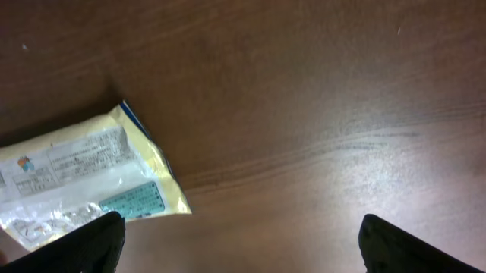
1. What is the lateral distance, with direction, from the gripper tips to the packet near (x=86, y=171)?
For the packet near (x=86, y=171): 15.2 cm to the left.
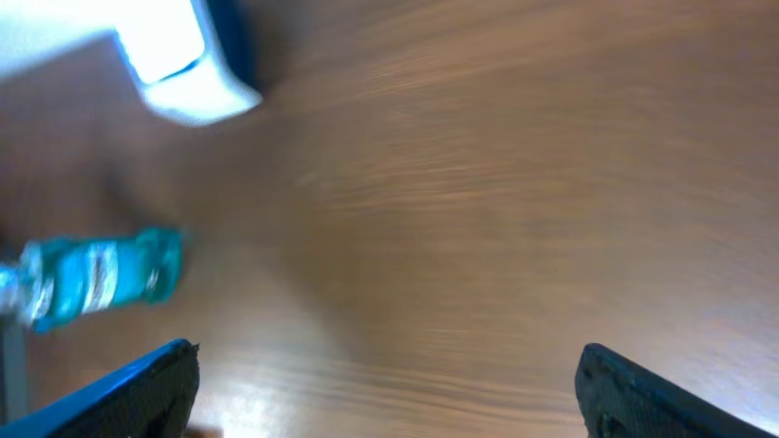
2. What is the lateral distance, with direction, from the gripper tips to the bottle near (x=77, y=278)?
For the bottle near (x=77, y=278): 27.7 cm to the left.
